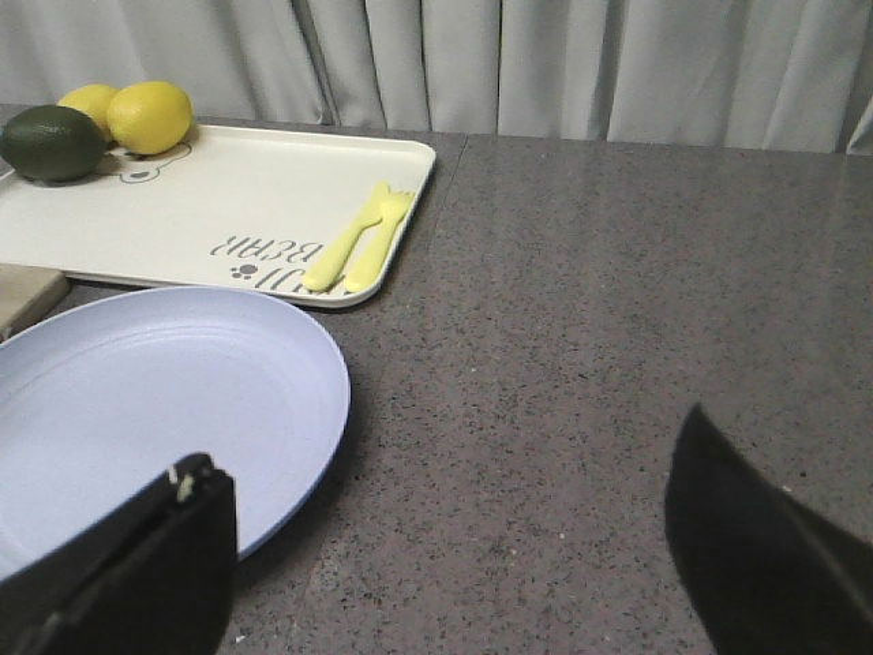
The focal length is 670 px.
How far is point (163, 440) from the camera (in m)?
0.378
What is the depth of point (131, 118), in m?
0.630
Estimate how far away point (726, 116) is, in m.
0.664
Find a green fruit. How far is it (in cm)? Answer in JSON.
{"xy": [52, 143], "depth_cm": 58.7}
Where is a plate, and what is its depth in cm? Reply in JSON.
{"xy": [128, 382], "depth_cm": 41.1}
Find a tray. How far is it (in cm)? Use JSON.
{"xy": [238, 208], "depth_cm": 58.3}
